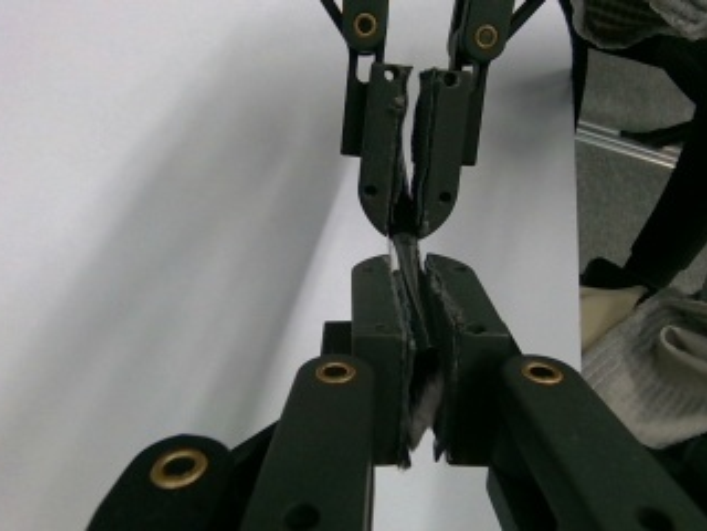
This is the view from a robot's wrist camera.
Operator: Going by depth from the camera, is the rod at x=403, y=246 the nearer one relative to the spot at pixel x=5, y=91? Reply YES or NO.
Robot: YES
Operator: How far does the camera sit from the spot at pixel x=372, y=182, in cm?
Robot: 10.2
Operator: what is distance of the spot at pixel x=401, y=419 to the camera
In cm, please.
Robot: 7.9
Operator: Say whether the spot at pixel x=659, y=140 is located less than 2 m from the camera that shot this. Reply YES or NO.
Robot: YES
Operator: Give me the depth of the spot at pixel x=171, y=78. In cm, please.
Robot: 28.5
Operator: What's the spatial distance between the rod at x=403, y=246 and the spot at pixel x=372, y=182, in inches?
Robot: 0.6
